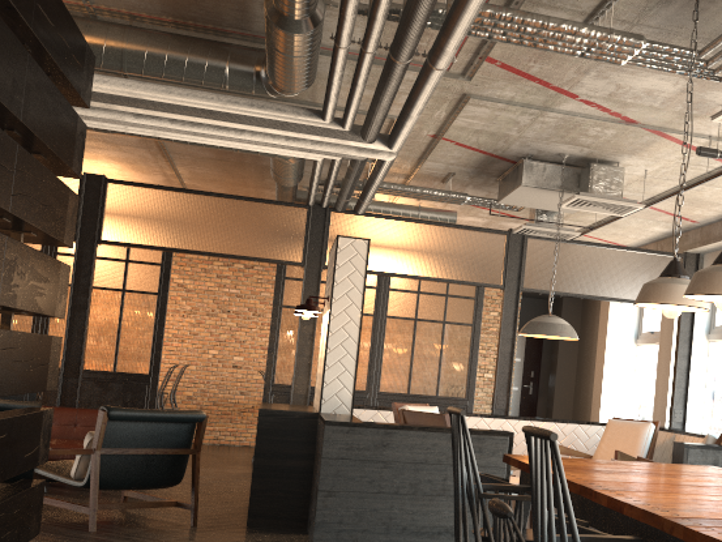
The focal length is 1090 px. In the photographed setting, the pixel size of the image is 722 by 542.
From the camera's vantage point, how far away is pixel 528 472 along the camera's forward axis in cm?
486

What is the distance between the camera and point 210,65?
6.97 meters

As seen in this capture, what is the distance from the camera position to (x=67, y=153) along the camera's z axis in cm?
624

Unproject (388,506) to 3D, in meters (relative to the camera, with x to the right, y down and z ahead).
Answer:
(0.17, 1.47, 7.01)

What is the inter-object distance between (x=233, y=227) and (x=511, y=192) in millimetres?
2840

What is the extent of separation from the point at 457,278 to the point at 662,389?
3006 mm

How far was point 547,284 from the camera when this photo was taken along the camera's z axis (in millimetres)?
11465

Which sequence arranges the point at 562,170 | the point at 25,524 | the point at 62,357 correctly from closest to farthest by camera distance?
the point at 25,524 < the point at 562,170 < the point at 62,357

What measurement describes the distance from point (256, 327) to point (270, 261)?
191 inches

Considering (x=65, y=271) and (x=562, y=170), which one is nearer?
(x=65, y=271)

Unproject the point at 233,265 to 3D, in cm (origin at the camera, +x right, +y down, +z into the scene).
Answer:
(-163, -5, 1604)

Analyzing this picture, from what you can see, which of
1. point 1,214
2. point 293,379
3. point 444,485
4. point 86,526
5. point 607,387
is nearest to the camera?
point 1,214

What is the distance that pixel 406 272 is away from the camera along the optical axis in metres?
11.4

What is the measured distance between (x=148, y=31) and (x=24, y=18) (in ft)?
6.35

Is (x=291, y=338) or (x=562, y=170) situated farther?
(x=291, y=338)

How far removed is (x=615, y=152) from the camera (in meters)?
8.77

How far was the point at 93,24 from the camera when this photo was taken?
6959 mm

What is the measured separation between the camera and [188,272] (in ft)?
52.5

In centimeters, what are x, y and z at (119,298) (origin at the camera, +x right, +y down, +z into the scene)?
(-231, 30, 1223)

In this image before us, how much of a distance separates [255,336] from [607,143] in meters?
8.39

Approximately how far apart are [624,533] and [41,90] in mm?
3397

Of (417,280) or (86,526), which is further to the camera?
(417,280)

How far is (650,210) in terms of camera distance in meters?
11.3
